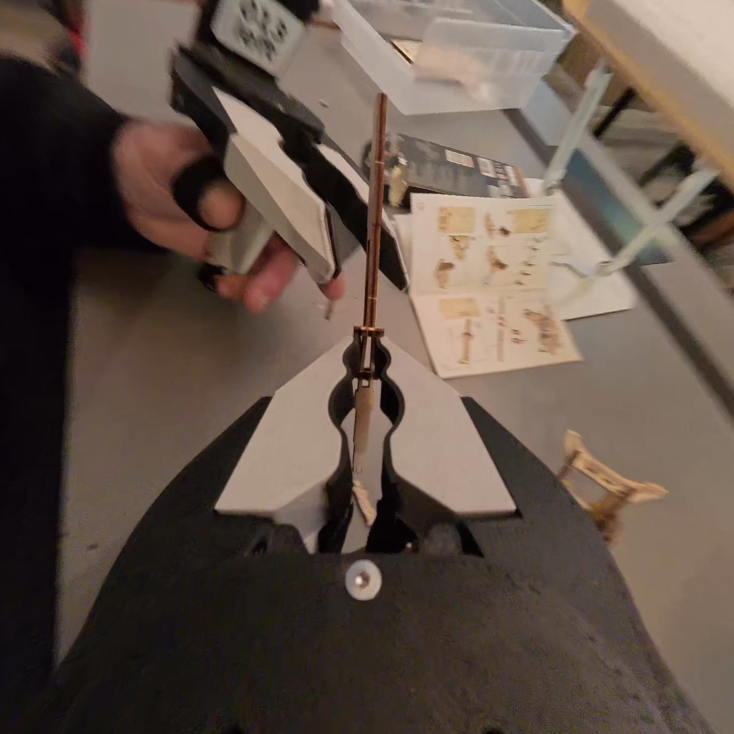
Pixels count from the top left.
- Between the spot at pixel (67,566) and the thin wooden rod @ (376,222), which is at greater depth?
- the spot at pixel (67,566)
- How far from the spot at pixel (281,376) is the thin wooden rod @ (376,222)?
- around 0.140 m
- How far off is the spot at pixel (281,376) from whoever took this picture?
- around 0.231 m
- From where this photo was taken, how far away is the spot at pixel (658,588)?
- around 0.230 m
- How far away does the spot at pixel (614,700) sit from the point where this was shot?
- around 0.038 m
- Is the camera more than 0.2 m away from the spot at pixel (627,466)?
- yes
